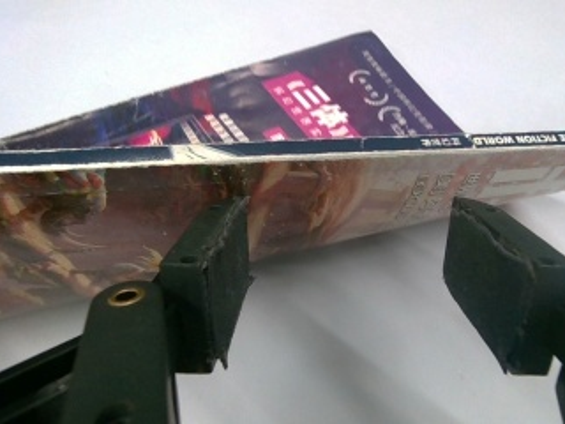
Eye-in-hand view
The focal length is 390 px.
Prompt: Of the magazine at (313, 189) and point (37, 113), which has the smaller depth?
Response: the magazine at (313, 189)

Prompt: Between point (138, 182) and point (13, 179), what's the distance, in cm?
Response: 2.2cm

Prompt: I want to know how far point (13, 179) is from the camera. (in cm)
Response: 7.8cm

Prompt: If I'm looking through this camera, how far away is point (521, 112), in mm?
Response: 208mm

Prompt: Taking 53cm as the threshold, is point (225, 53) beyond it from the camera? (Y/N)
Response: N

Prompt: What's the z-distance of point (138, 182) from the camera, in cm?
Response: 8.4cm

